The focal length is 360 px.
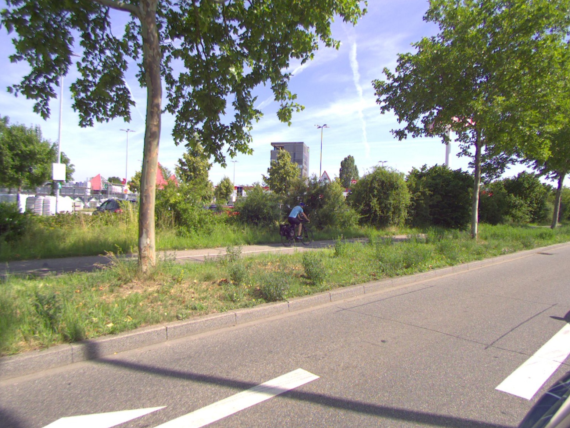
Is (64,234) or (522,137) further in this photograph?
(522,137)

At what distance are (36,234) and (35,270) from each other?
382cm

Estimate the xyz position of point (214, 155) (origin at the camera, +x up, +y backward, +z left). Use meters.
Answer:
(1.34, -8.55, 1.68)

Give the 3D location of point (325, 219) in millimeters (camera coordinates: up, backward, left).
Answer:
(-282, -21311, -2341)

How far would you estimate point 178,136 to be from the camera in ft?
31.1

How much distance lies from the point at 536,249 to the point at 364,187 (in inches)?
401

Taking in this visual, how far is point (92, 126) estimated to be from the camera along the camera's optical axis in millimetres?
8769

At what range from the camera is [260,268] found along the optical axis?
7.44 m

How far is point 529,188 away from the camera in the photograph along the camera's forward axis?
47.5 m

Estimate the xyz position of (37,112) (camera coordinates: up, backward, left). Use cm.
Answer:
(199, -712, 504)

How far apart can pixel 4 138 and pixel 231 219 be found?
2109cm

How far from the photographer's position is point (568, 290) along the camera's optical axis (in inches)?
295

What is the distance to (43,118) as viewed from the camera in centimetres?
714

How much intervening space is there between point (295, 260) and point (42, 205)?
28.0m

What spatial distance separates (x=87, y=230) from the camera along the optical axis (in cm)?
1171

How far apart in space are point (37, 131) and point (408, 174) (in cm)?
2913

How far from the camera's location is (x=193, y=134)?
30.5ft

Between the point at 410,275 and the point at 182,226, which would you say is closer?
the point at 410,275

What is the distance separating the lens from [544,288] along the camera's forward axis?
771 cm

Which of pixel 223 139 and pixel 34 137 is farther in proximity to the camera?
pixel 34 137

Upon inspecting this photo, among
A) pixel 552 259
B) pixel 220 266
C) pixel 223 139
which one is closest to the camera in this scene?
pixel 220 266

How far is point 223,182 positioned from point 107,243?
132ft

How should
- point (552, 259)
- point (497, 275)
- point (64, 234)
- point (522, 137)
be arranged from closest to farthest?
point (497, 275)
point (64, 234)
point (552, 259)
point (522, 137)
